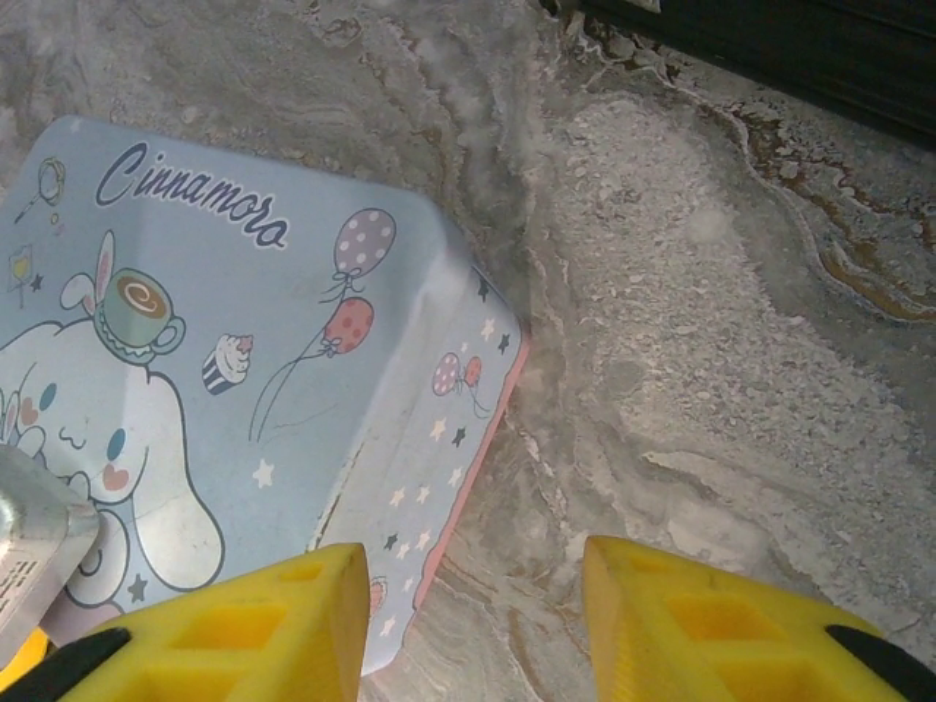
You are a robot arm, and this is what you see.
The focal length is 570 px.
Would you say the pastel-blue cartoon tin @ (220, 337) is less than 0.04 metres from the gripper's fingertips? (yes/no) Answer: no
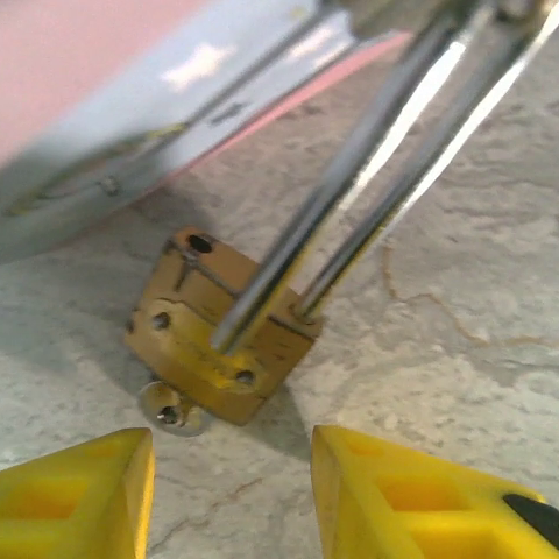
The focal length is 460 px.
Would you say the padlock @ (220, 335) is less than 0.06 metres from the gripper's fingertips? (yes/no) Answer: yes
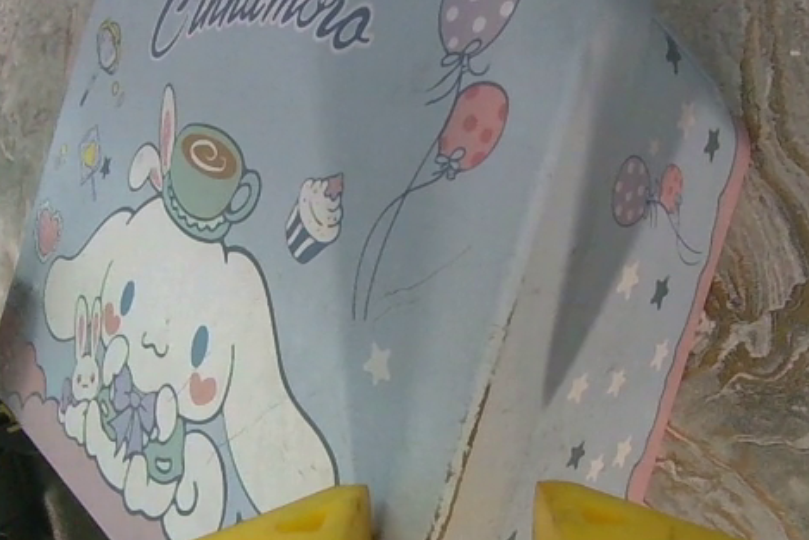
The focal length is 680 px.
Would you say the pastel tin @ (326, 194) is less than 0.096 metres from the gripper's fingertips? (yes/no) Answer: yes
